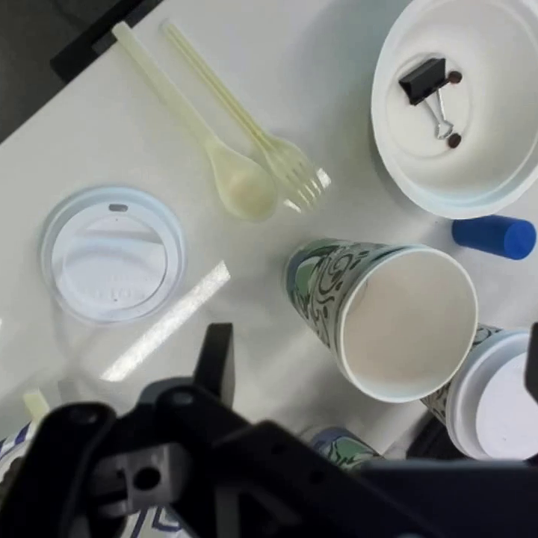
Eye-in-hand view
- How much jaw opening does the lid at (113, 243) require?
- About 8.7 cm.
